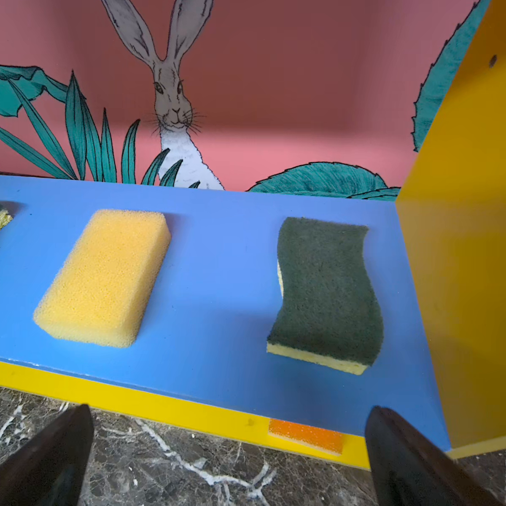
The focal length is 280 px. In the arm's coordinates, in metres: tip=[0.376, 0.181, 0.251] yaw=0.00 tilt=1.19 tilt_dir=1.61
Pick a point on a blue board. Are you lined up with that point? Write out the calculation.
Blue board: at (197, 355)
Spot straight below the gripper: (245, 491)
Error right in the image ≈ -0.027 m
Error up in the image ≈ 0.063 m
Image right, in the arm's axes = (cos(yaw), sin(yaw)) = (cos(0.00), sin(0.00)) = (1.000, 0.000)
Image up, in the arm's axes = (-sin(yaw), cos(yaw)) = (0.000, 1.000)
Move = error right × image right + error up × image up = -0.027 × (1.000, 0.000) + 0.063 × (0.000, 1.000) = (-0.027, 0.063) m
Goal = tip + move = (0.376, 0.181) + (-0.027, 0.063) = (0.349, 0.244) m
Distance to move = √((-0.027)² + 0.063²) = 0.069 m
Lined up (within 0.02 m)? 0.069 ≥ 0.02, so no
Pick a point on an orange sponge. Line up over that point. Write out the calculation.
Orange sponge: at (324, 440)
Spot straight below the gripper: (245, 491)
Error right in the image ≈ 0.076 m
Error up in the image ≈ 0.032 m
Image right, in the arm's axes = (cos(yaw), sin(yaw)) = (cos(0.00), sin(0.00)) = (1.000, 0.000)
Image up, in the arm's axes = (-sin(yaw), cos(yaw)) = (0.000, 1.000)
Move = error right × image right + error up × image up = 0.076 × (1.000, 0.000) + 0.032 × (0.000, 1.000) = (0.076, 0.032) m
Goal = tip + move = (0.376, 0.181) + (0.076, 0.032) = (0.452, 0.213) m
Distance to move = √(0.076² + 0.032²) = 0.082 m
Lined up already (within 0.02 m)? 0.082 ≥ 0.02, so no
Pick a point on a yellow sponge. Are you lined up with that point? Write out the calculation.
Yellow sponge: at (90, 308)
Spot straight below the gripper: (245, 491)
Error right in the image ≈ -0.101 m
Error up in the image ≈ 0.087 m
Image right, in the arm's axes = (cos(yaw), sin(yaw)) = (cos(0.00), sin(0.00)) = (1.000, 0.000)
Image up, in the arm's axes = (-sin(yaw), cos(yaw)) = (0.000, 1.000)
Move = error right × image right + error up × image up = -0.101 × (1.000, 0.000) + 0.087 × (0.000, 1.000) = (-0.101, 0.087) m
Goal = tip + move = (0.376, 0.181) + (-0.101, 0.087) = (0.275, 0.268) m
Distance to move = √((-0.101)² + 0.087²) = 0.133 m
Lined up (within 0.02 m)? 0.133 ≥ 0.02, so no
